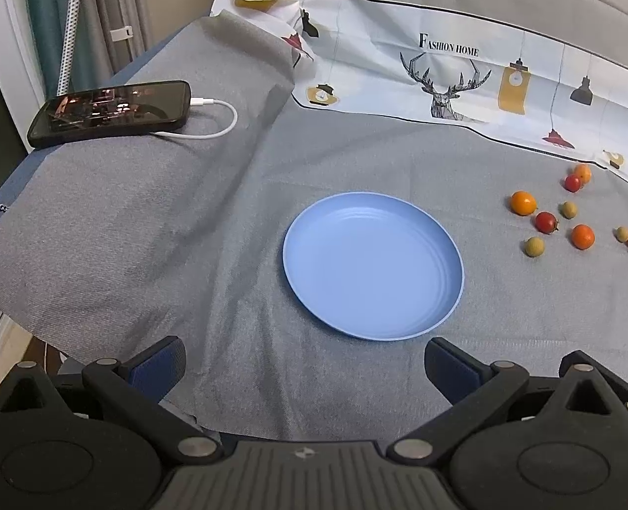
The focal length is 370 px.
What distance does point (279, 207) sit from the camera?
0.44 m

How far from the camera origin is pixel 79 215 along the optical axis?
22.4 centimetres

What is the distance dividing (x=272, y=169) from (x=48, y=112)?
295mm

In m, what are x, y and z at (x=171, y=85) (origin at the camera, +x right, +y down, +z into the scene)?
(-0.137, -0.164, 0.309)

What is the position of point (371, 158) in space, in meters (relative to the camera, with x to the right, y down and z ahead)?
(0.082, -0.139, 0.512)

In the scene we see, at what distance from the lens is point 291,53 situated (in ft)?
1.49

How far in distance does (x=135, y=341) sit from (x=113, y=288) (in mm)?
43

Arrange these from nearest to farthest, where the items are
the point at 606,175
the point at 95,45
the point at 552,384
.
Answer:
1. the point at 552,384
2. the point at 606,175
3. the point at 95,45

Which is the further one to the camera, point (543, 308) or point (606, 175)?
point (606, 175)

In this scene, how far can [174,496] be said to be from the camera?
45 millimetres

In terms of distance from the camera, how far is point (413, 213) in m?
0.42

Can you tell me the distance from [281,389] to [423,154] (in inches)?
15.72

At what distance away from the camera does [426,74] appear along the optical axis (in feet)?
2.05

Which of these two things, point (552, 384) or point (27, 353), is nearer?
point (552, 384)

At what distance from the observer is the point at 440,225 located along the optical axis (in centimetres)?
44.5

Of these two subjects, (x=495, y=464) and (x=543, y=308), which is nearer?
(x=495, y=464)

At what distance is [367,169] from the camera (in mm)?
497

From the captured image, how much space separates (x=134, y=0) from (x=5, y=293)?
0.90 metres

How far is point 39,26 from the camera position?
21.41 inches

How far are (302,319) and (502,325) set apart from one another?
8.48 inches

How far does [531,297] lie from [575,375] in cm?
35.0

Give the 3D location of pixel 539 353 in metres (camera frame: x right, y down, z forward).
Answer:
(0.242, 0.106, 0.332)

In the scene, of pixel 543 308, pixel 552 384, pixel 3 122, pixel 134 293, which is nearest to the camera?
pixel 552 384
